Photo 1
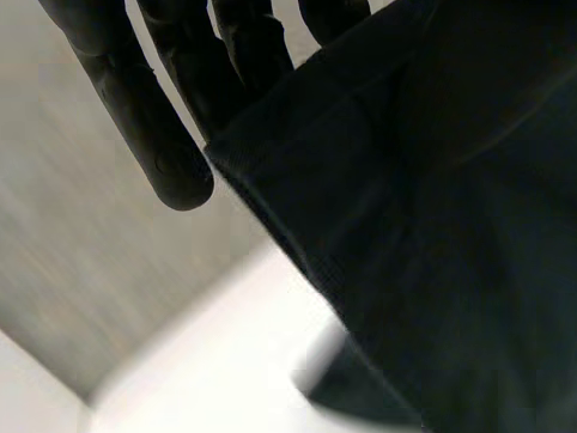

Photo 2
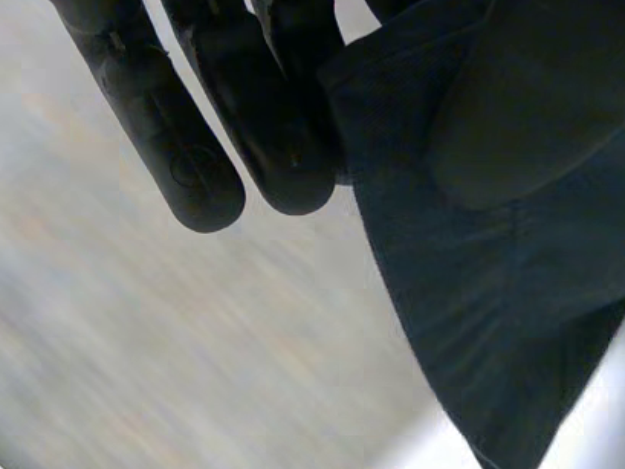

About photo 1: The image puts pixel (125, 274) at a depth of twenty-nine inches.
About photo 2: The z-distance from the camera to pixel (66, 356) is twenty-three inches.
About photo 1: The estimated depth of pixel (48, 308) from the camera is twenty-eight inches.
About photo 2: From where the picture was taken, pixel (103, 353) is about twenty-three inches away.
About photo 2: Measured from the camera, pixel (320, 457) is twenty-three inches away.
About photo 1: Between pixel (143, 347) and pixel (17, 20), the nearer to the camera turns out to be pixel (17, 20).
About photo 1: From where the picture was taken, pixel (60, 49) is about twenty-six inches away.
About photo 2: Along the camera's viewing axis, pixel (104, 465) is twenty-three inches out.
